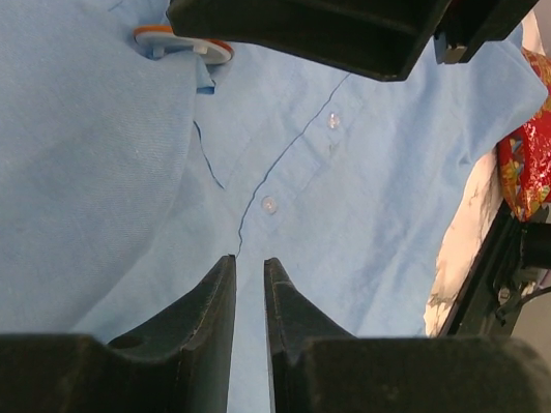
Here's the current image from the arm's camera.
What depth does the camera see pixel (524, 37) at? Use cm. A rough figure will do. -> 56
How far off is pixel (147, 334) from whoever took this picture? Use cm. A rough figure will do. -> 8
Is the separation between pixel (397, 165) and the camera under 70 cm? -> Yes
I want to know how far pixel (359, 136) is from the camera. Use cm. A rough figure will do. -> 34
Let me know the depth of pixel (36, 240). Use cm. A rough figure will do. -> 15
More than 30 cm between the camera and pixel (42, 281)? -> No
